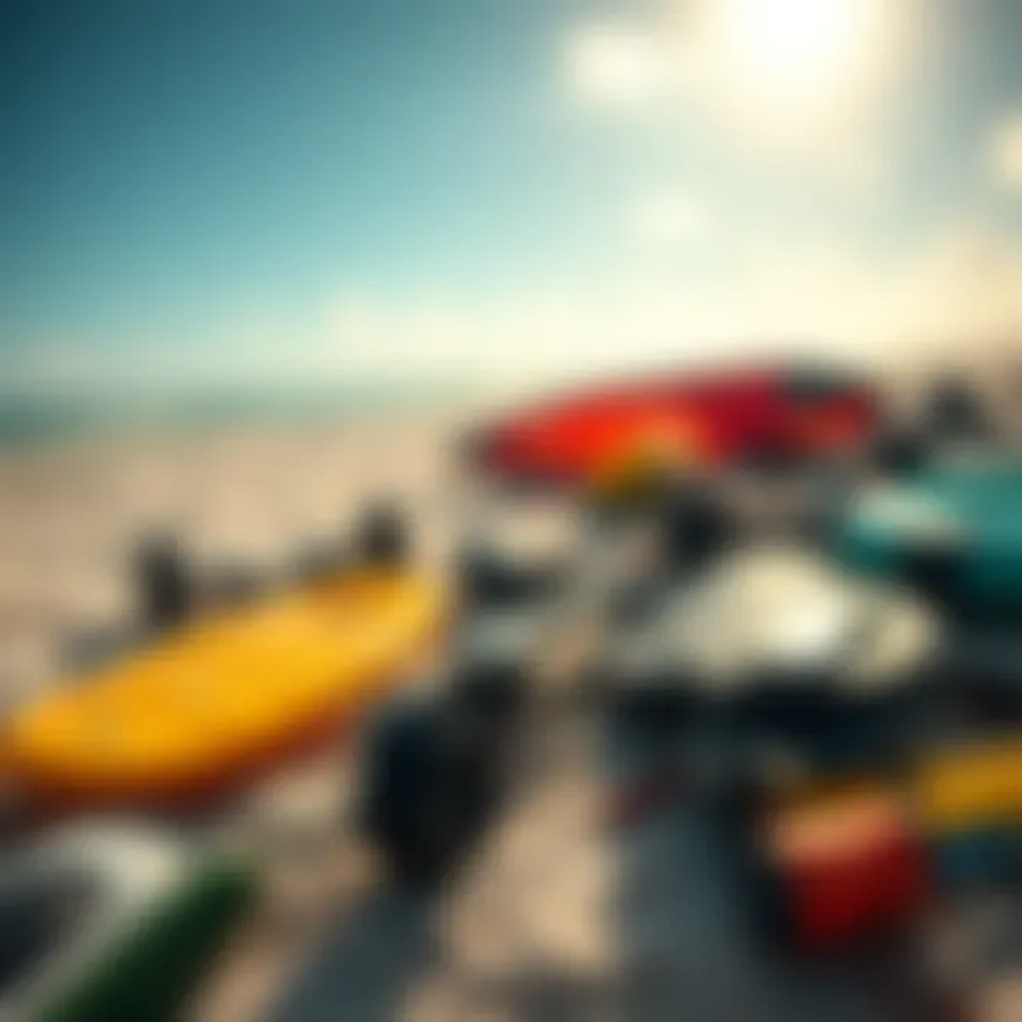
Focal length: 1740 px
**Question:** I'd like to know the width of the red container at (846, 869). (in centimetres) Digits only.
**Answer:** 28

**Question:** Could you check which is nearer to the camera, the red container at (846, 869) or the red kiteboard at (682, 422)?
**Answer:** red container

